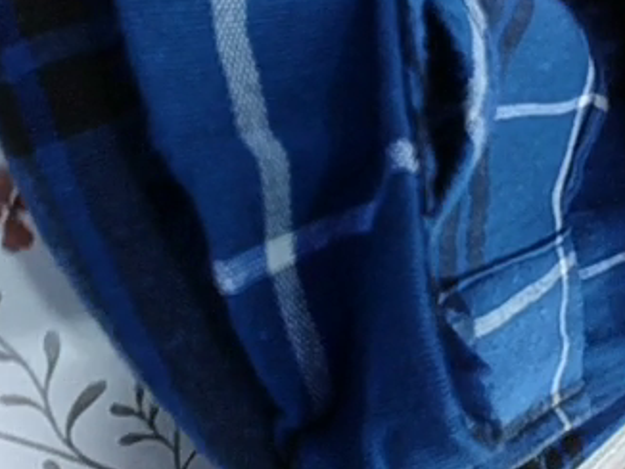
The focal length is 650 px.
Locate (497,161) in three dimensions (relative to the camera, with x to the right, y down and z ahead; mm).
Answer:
(32, -12, 109)

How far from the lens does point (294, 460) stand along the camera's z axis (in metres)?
0.086

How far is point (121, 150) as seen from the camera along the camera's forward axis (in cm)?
8.5

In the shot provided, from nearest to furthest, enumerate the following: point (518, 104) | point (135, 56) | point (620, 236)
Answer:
1. point (135, 56)
2. point (518, 104)
3. point (620, 236)

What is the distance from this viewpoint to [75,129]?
3.26 inches

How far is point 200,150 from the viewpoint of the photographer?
81 mm

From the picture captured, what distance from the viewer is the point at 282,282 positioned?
0.285 feet

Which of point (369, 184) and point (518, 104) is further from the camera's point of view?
point (518, 104)

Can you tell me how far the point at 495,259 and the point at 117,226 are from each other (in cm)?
6.6

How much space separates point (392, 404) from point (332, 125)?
38 millimetres

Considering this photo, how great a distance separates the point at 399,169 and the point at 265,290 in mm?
24

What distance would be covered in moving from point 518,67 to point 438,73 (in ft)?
0.072

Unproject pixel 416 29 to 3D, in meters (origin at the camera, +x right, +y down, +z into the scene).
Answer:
(0.015, -0.028, 0.087)

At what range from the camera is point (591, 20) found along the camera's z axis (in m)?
0.139

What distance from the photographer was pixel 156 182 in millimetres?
86

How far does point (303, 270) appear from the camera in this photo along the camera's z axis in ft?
0.287

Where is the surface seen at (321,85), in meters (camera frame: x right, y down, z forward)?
(0.001, -0.020, 0.086)

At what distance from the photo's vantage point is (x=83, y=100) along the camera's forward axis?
0.083m

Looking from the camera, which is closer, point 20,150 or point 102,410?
point 20,150

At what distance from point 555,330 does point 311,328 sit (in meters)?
0.064

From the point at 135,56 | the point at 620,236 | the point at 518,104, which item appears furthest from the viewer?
the point at 620,236

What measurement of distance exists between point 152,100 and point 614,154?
112 millimetres

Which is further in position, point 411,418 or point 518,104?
point 518,104
